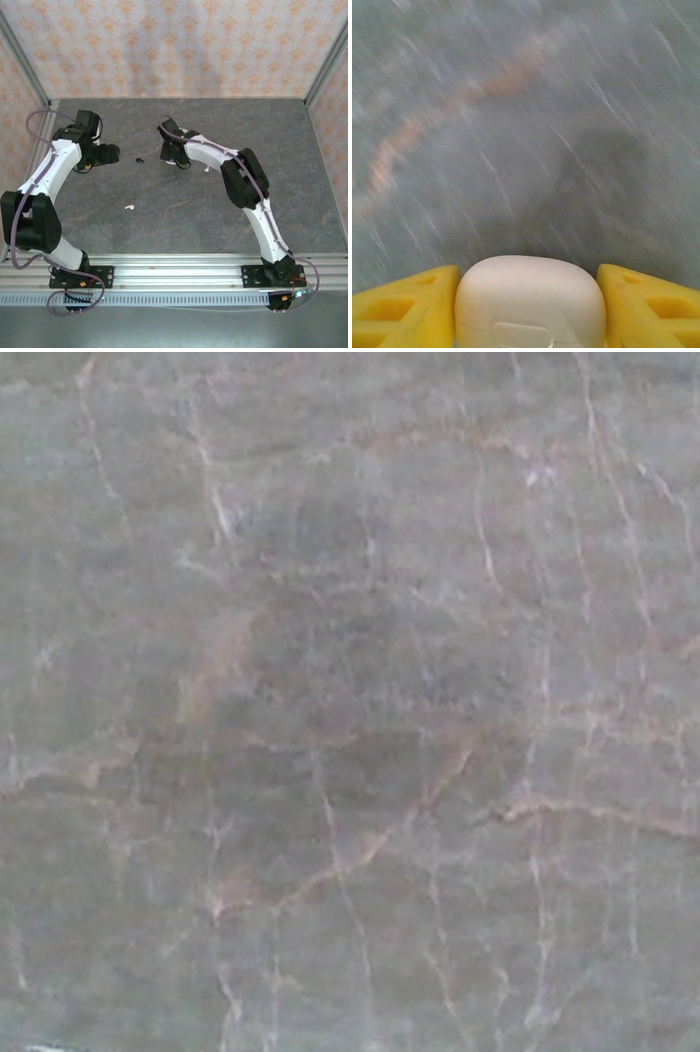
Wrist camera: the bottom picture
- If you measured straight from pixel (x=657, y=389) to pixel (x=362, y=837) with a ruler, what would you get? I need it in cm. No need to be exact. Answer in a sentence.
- The distance from pixel (x=657, y=389) to pixel (x=362, y=837) is 11 centimeters.
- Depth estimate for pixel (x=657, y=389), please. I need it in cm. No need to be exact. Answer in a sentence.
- Pixel (x=657, y=389) is at a depth of 21 centimeters.
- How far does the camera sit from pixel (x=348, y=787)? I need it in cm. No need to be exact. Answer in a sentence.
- The distance between the lens and pixel (x=348, y=787) is 22 centimeters.
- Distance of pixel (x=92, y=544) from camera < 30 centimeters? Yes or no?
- yes
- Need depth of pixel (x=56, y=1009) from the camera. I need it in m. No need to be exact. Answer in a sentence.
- Along the camera's viewing axis, pixel (x=56, y=1009) is 0.22 meters out.
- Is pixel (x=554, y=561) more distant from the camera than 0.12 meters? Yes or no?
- yes
